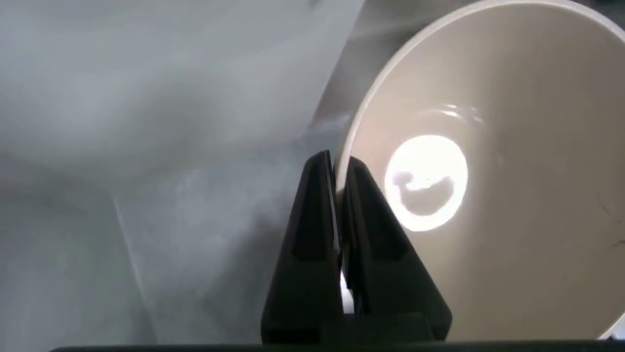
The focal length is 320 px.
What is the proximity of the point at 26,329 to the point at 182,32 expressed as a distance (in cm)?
35.2

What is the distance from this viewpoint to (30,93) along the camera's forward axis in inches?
9.79

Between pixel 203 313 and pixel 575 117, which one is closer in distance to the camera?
pixel 575 117

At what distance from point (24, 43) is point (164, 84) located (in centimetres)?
11.5

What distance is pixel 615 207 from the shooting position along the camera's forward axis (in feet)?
0.464

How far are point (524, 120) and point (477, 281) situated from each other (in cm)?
8.4

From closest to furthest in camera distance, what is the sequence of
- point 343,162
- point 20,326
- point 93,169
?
point 343,162, point 20,326, point 93,169

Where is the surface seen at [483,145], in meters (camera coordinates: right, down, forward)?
(0.092, -0.019, 0.169)

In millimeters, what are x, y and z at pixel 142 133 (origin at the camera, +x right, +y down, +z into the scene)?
(-213, -58, 394)

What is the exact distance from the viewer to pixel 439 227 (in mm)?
172

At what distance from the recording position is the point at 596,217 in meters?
0.146

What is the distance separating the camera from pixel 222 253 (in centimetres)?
72.1

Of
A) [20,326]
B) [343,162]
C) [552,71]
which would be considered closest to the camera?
[343,162]

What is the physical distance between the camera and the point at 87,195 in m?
0.533

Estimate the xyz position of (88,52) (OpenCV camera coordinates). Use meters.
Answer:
(-0.166, -0.094, 0.231)

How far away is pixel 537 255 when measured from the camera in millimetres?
156

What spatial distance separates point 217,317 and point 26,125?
1.806ft

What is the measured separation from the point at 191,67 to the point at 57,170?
9.96 inches

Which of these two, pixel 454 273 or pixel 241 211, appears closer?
pixel 454 273

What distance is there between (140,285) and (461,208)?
2.328ft

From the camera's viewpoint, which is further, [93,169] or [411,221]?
[93,169]

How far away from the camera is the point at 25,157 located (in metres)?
0.341

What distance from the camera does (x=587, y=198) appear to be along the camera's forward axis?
14.9 centimetres
